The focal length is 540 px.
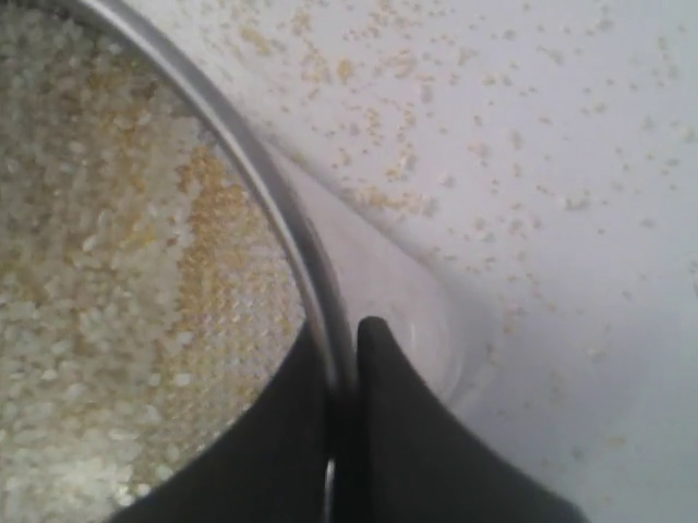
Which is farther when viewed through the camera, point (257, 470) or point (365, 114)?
point (365, 114)

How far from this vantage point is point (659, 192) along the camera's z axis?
18.2 cm

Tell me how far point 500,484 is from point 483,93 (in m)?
0.151

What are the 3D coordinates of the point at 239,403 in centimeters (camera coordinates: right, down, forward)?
(-2.7, 4.2, 13.5)

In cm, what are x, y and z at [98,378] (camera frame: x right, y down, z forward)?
(-6.2, 3.6, 13.6)

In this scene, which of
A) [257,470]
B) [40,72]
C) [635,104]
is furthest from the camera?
[635,104]

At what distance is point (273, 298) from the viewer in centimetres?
13.4

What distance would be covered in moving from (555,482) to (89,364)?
0.506ft

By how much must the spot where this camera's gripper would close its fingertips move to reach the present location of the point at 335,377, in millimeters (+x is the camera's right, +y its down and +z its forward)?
(-2, -8, -28)

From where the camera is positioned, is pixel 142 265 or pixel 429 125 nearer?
pixel 142 265

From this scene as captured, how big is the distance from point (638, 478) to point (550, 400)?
0.124 feet

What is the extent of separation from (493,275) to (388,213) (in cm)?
4.3

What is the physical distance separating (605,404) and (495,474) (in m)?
0.135

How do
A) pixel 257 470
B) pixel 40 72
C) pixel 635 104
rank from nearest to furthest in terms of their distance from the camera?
pixel 257 470
pixel 40 72
pixel 635 104

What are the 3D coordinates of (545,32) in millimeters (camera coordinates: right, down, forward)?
(69, -71, 189)

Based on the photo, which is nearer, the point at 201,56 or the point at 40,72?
the point at 40,72

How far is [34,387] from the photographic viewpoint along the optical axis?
0.136m

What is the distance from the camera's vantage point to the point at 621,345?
0.183 meters

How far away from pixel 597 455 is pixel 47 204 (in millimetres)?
186

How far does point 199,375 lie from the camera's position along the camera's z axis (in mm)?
135

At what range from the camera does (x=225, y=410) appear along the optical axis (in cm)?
13.5

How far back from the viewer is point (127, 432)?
0.136 meters

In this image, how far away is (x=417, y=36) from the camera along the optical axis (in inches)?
7.70

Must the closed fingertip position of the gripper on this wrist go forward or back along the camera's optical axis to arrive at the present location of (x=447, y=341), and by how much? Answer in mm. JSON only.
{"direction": "forward", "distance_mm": 71}

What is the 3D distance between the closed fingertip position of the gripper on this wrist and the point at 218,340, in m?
0.035

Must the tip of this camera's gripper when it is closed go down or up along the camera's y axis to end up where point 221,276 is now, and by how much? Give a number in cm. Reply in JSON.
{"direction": "up", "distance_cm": 2.2}

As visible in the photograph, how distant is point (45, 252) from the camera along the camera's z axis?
0.444ft
